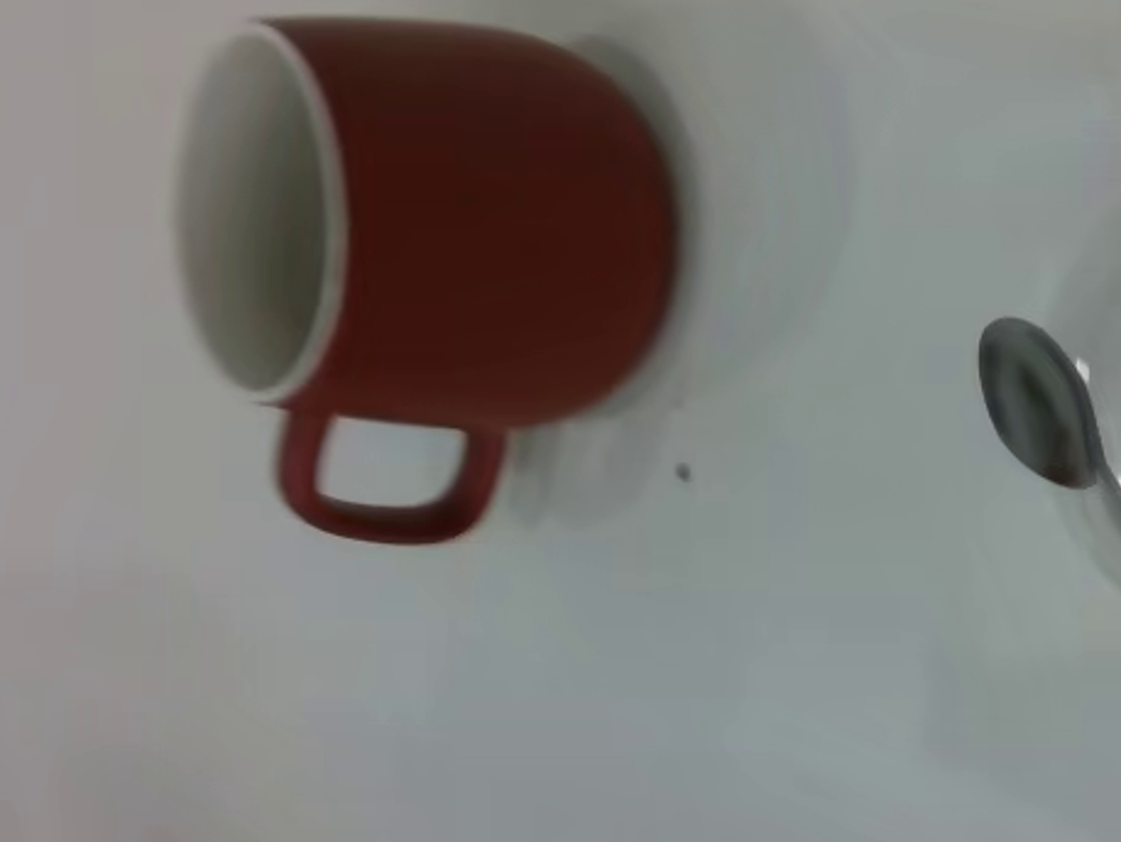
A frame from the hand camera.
Q1. What width must the gripper clear to close on the red cup?
A. 0.109 m
B. 0.056 m
C. 0.029 m
A1. A

